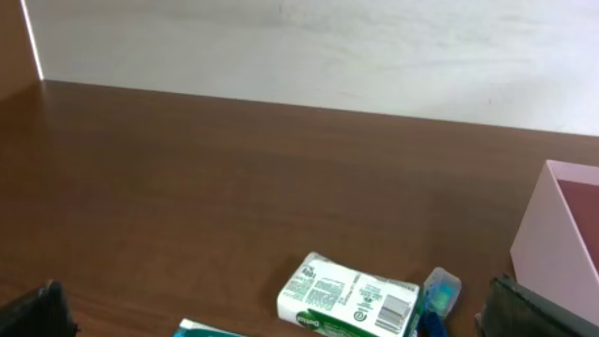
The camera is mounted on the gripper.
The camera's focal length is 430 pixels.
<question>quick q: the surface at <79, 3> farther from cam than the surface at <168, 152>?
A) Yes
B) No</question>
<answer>A</answer>
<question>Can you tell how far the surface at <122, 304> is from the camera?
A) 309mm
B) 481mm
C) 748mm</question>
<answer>A</answer>
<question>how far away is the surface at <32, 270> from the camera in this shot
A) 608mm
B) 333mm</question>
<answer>B</answer>
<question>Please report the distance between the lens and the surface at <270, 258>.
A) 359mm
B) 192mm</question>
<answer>A</answer>
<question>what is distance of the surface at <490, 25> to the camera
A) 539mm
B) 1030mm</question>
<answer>A</answer>
